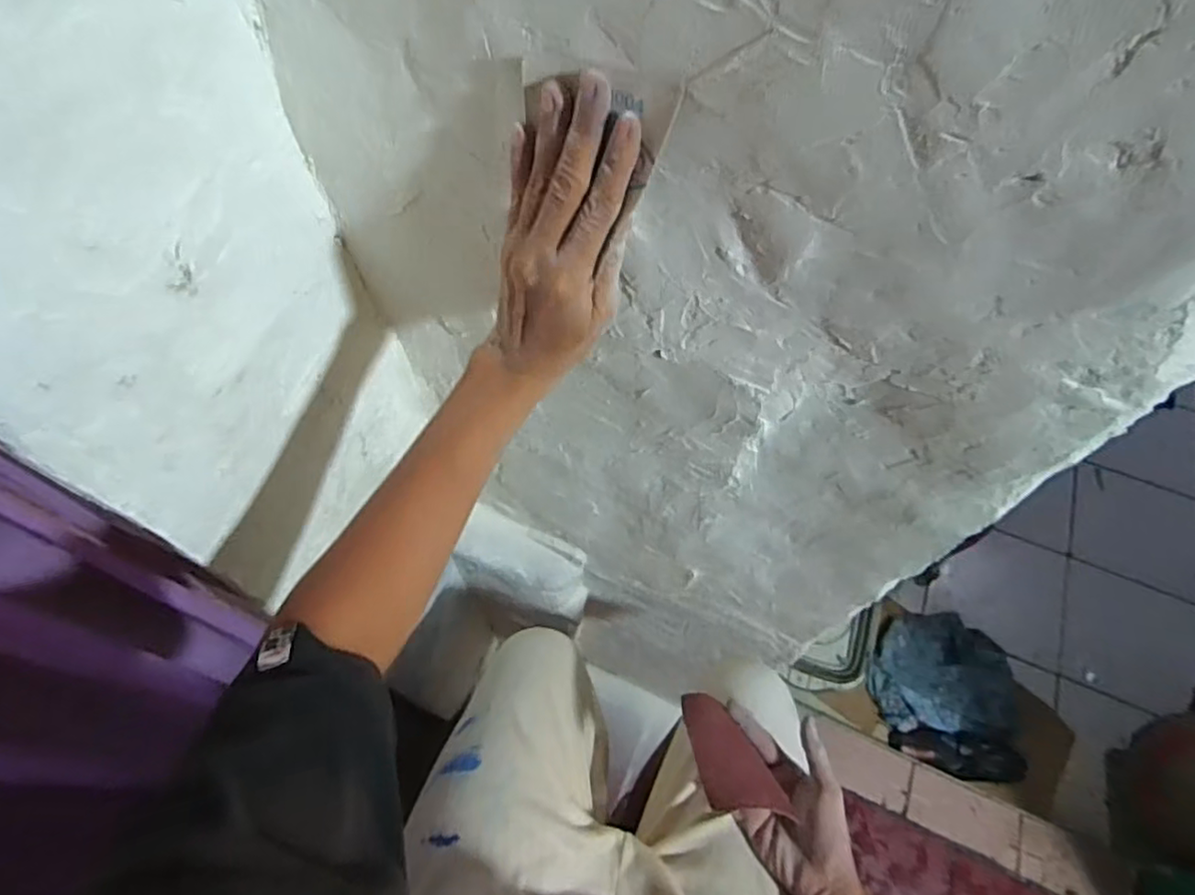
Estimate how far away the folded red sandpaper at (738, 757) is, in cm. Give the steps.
Endpoints: (681, 717), (794, 815)
Physical size: about 13.1 cm
Size in pixels = sqrt((794 - 681)^2 + (815 - 717)^2) = 150 px
Focal length: about 640 px
Depth = focal length * physical size / size in pixels = 640 * 13.1 / 150 = 55.9 cm
